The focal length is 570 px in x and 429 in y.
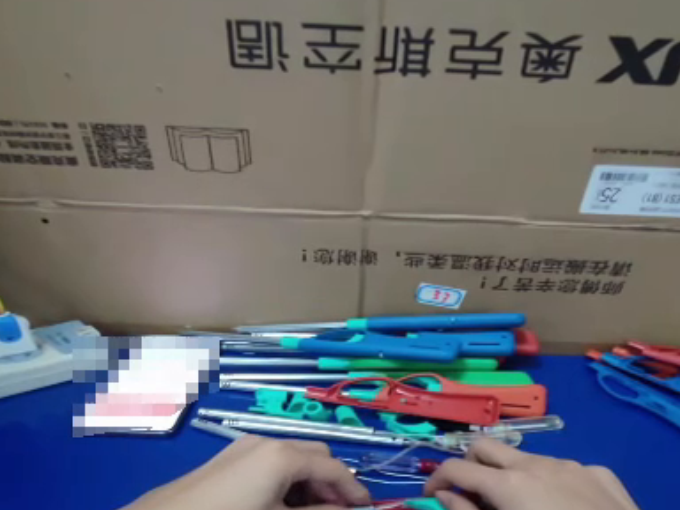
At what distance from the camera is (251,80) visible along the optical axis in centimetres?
43.9

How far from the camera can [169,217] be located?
493mm

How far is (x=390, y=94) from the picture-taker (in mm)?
440

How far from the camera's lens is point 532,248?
488 mm

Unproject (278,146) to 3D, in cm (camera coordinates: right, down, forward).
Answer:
(-4.4, -10.0, 45.8)

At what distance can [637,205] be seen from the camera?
46.2 cm

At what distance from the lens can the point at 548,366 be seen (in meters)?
0.51

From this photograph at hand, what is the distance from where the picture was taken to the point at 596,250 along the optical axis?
19.06 inches

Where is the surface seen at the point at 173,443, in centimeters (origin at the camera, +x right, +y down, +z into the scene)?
(-12.1, 17.8, 38.7)

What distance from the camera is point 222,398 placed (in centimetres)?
43.0

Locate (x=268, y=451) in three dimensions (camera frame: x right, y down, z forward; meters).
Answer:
(-0.037, 0.130, 0.266)

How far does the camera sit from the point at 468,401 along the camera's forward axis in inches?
16.28

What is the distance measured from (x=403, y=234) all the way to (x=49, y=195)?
11.23 inches
